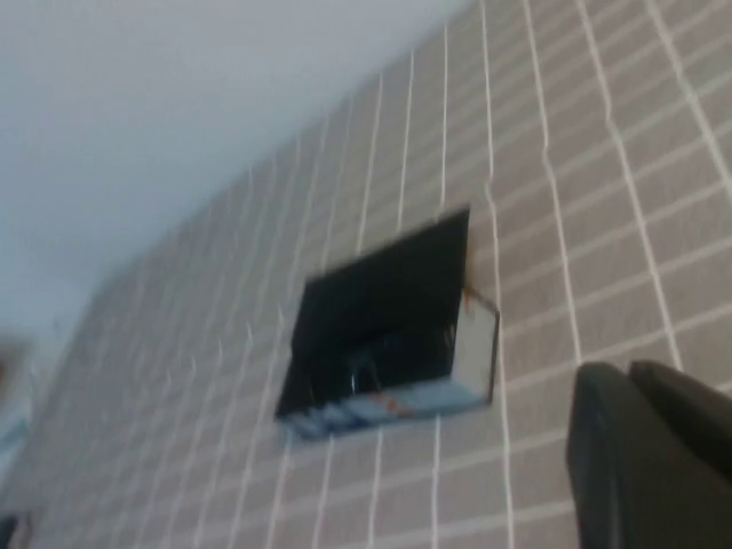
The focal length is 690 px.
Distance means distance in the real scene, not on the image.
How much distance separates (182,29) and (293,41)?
140 millimetres

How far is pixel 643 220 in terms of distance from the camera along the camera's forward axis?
42.1 centimetres

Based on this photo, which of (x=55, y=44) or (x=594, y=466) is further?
(x=55, y=44)

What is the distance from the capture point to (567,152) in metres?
0.51

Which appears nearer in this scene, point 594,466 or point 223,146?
point 594,466

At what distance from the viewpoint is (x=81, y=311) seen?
4.269 ft

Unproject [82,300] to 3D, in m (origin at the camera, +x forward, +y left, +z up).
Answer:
(1.270, 0.501, -0.033)

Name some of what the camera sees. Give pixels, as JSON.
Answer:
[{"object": "glasses", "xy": [368, 366]}]

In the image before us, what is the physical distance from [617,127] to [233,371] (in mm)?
431

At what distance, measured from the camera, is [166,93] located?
93.5 centimetres

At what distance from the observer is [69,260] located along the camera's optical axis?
120.1cm

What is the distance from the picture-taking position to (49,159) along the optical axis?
1043 mm

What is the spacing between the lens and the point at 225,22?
854mm

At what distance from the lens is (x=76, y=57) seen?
916 millimetres

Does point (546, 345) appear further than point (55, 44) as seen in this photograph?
No

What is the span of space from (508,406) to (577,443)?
296 millimetres

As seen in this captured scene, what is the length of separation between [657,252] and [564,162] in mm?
131

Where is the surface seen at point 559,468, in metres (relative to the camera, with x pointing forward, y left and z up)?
(0.355, -0.104, -0.095)
